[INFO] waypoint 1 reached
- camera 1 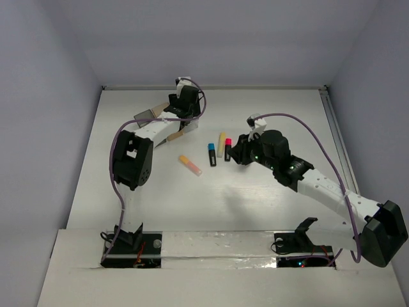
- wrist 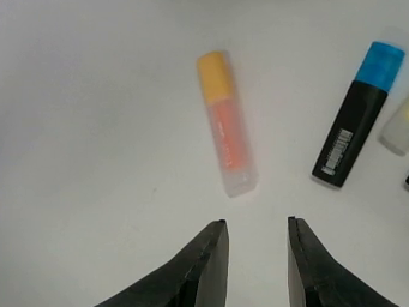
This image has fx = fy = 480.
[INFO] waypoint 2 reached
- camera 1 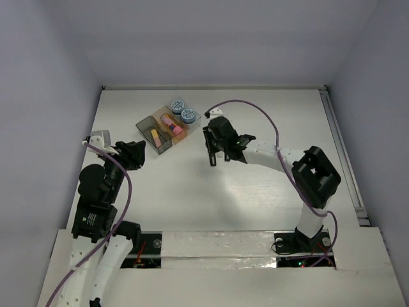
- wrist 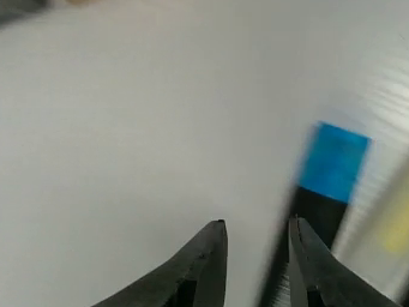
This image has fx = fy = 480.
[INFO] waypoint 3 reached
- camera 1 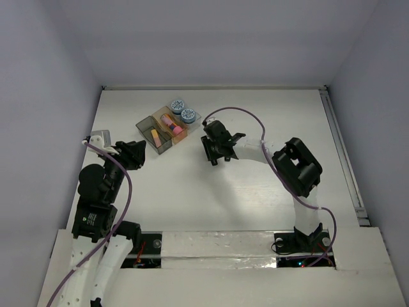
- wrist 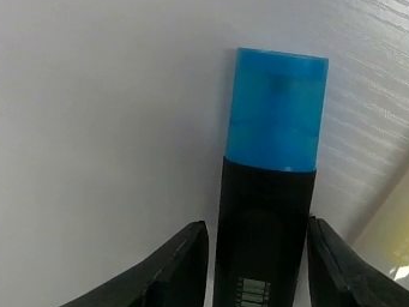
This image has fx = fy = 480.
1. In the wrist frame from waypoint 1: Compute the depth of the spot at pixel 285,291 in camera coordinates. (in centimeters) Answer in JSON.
{"answer_cm": 31.8}
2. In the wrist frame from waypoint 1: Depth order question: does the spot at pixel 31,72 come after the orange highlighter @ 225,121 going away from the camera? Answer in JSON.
{"answer": true}
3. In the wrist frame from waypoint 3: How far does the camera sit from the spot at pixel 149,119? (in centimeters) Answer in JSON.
{"answer_cm": 15.4}
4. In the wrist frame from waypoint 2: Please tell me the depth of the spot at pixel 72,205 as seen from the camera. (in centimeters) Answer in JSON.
{"answer_cm": 25.9}
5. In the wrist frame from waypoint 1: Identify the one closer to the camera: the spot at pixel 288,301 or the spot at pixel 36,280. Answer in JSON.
{"answer": "spot at pixel 288,301"}
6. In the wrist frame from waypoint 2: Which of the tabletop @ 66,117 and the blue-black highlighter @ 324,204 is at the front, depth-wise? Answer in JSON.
{"answer": "blue-black highlighter"}
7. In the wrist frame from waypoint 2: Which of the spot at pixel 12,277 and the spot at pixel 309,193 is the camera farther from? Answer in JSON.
{"answer": "spot at pixel 12,277"}
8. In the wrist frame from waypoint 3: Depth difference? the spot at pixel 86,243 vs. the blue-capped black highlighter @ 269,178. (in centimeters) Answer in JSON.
{"answer_cm": 3.3}
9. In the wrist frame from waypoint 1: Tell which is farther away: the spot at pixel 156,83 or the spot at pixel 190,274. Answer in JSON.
{"answer": "spot at pixel 156,83"}
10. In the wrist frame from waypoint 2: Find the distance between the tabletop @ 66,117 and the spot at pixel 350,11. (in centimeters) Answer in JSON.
{"answer_cm": 15.7}
